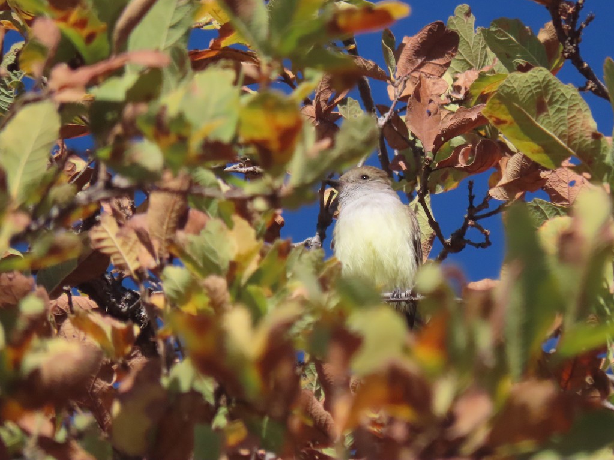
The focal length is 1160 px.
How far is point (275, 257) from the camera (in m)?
0.722
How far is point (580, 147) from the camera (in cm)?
89.9
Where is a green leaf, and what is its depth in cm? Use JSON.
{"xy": [526, 291], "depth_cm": 53.6}
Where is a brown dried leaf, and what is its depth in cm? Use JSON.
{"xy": [92, 72], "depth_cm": 65.8}
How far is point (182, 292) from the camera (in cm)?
73.1
